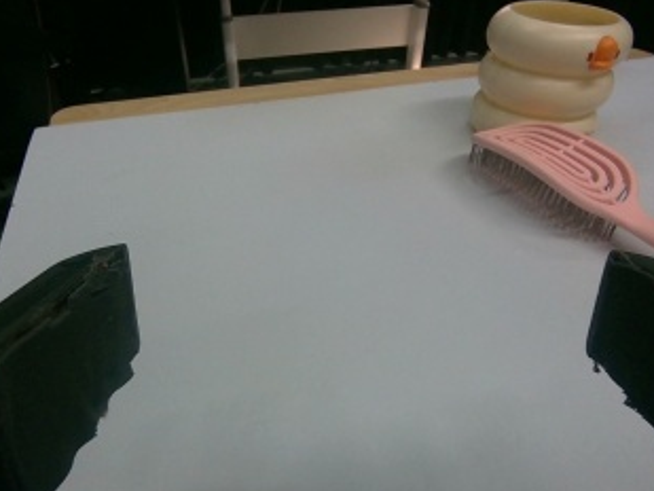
**What is the depth value of the surface at (621, 310)? [metres]**
0.080

**Does the surface at (462, 384) appear closer to the camera than the surface at (468, 168) in this picture?**
Yes

**What is the depth value of the surface at (305, 371)? [metres]**
0.214

**Checking: how far is the surface at (348, 394) from my camera right now? [metres]**
0.205

**What distance is the surface at (316, 481) from the camera at? [metres]**
0.176

**Need depth of the surface at (386, 259) from the camera. [metres]**
0.276

